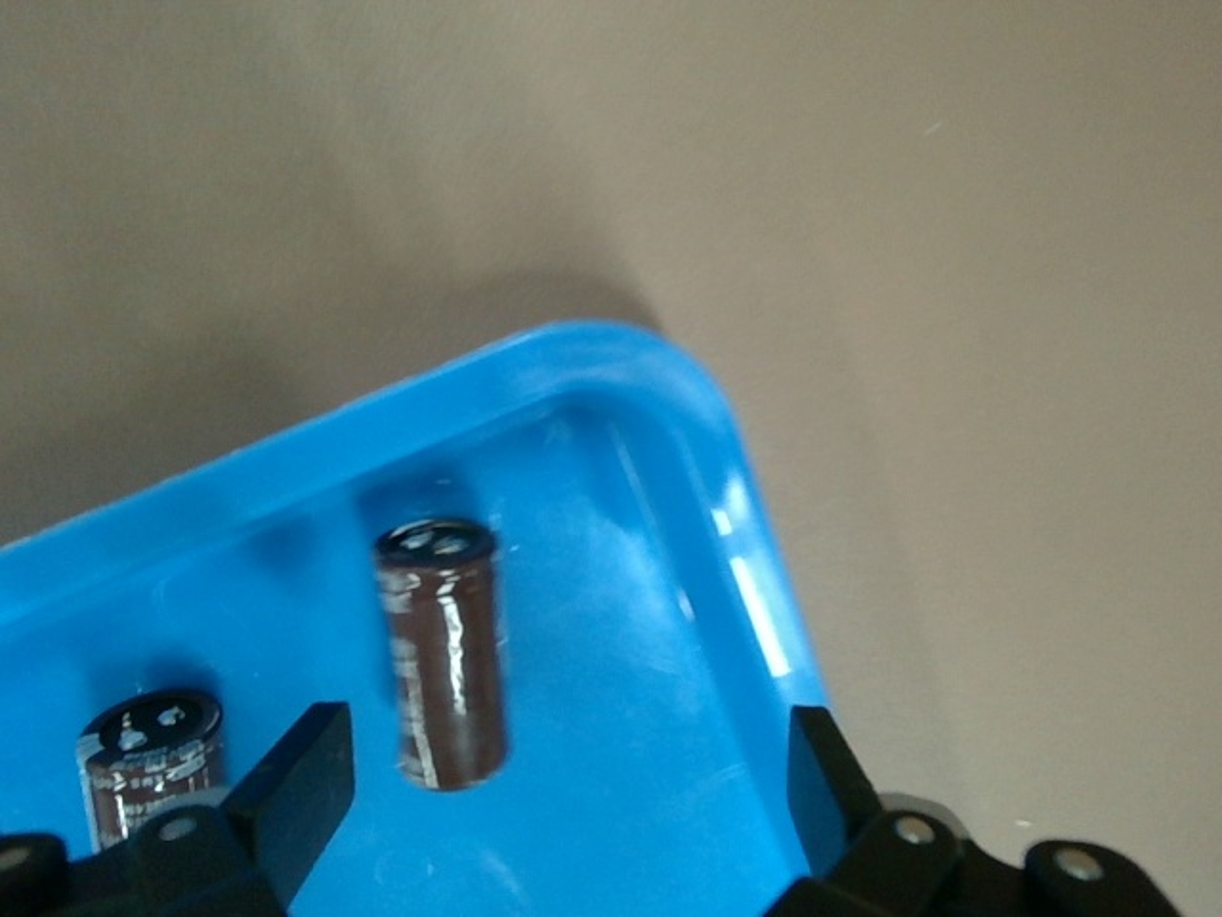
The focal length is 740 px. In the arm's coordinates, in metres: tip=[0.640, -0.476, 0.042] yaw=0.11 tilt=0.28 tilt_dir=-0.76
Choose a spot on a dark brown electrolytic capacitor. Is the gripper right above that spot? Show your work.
Dark brown electrolytic capacitor: at (434, 564)
Going straight down, the gripper lands at: (550, 645)
Error right in the picture ≈ -0.027 m
Error up in the picture ≈ 0.037 m
Picture right, in the arm's axes = (cos(yaw), sin(yaw)) = (cos(0.11), sin(0.11)) = (0.994, 0.110)
Picture up, in the arm's axes = (-sin(yaw), cos(yaw)) = (-0.110, 0.994)
Move = error right * picture right + error up * picture up = -0.027 * (0.994, 0.110) + 0.037 * (-0.110, 0.994) = (-0.031, 0.034) m
New position = tip + move = (0.640, -0.476) + (-0.031, 0.034) = (0.609, -0.442) m
Distance to move = sqrt((-0.031)^2 + 0.034^2) = 0.046 m
Lined up (within 0.02 m)? 0.046 >= 0.02, so no
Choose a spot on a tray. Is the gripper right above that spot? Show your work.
Tray: at (659, 660)
Going straight down, the gripper lands at: (550, 645)
Error right in the picture ≈ 0.030 m
Error up in the picture ≈ -0.008 m
Picture right, in the arm's axes = (cos(yaw), sin(yaw)) = (cos(0.11), sin(0.11)) = (0.994, 0.110)
Picture up, in the arm's axes = (-sin(yaw), cos(yaw)) = (-0.110, 0.994)
Move = error right * picture right + error up * picture up = 0.030 * (0.994, 0.110) + (-0.008) * (-0.110, 0.994) = (0.031, -0.005) m
New position = tip + move = (0.640, -0.476) + (0.031, -0.005) = (0.671, -0.481) m
Distance to move = sqrt(0.031^2 + (-0.005)^2) = 0.031 m
Lined up (within 0.02 m)? 0.031 >= 0.02, so no
